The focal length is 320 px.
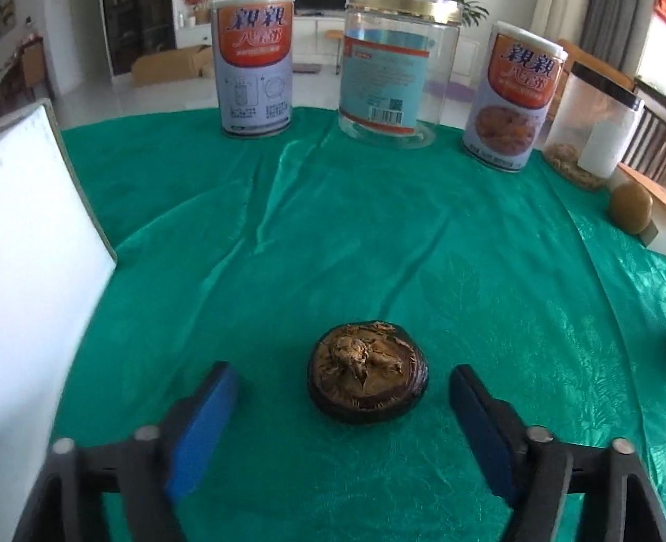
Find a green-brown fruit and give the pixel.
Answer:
(631, 207)

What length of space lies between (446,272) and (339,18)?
2.490 m

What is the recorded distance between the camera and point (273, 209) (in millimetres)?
182

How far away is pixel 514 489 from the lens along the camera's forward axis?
5.4 centimetres

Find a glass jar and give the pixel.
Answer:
(396, 66)

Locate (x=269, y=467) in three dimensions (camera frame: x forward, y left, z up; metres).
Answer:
(0.097, 0.023, -0.069)

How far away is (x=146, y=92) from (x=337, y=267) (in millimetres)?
2581

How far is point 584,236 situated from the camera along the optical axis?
0.190 metres

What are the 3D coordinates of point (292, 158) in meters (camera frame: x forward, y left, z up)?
(0.219, 0.029, 0.080)

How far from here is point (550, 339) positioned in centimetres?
13.3

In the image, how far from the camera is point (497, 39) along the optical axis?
6.72 inches

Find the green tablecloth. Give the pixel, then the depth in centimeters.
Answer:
(398, 260), 16.2 centimeters

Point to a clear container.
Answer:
(592, 129)

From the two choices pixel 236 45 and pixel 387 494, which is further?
pixel 236 45

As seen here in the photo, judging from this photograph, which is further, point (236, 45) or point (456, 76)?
point (456, 76)

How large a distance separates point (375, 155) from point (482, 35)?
8.440 ft

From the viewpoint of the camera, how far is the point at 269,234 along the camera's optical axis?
16.9 cm

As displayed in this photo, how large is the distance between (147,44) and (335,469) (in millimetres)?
3232

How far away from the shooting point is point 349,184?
20.2cm

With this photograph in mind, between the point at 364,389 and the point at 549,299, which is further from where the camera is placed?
the point at 549,299

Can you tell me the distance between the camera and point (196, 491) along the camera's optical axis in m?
0.087
